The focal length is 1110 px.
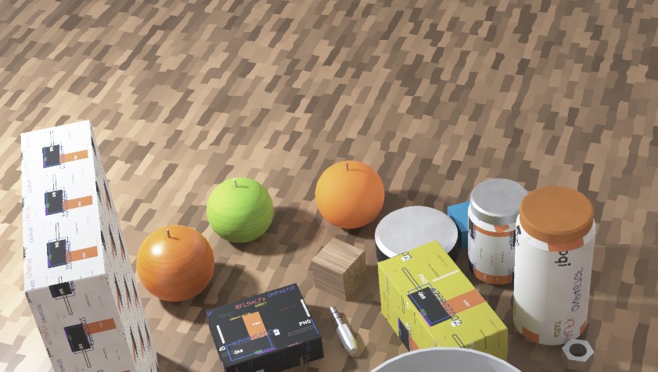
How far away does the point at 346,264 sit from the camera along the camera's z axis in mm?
1103

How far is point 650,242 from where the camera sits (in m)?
1.145

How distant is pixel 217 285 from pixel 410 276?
0.223m

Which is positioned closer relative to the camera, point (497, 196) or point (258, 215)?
point (497, 196)

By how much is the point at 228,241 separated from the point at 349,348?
0.700 ft

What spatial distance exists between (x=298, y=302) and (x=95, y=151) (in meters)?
0.289

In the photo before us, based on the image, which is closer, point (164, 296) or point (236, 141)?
point (164, 296)

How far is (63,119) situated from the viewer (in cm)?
139.7

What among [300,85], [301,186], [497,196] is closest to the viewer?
[497,196]

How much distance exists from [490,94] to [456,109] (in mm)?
49

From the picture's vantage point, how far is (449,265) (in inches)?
41.14

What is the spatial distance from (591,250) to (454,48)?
1.706ft

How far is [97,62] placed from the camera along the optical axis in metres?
1.491

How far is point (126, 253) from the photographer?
3.215 feet

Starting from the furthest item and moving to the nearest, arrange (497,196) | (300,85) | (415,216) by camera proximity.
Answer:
(300,85), (415,216), (497,196)

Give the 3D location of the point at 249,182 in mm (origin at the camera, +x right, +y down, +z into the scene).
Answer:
(-84, -4, 1174)

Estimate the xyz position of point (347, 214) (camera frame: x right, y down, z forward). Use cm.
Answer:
(2.0, 3.0, 115.9)

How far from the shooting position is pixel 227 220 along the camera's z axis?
3.793ft

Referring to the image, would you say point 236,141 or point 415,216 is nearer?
point 415,216

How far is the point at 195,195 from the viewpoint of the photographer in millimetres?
1263

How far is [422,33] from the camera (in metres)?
1.475

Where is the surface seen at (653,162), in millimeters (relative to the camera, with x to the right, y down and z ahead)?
(362, -26, 1238)

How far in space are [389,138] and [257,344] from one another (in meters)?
0.364
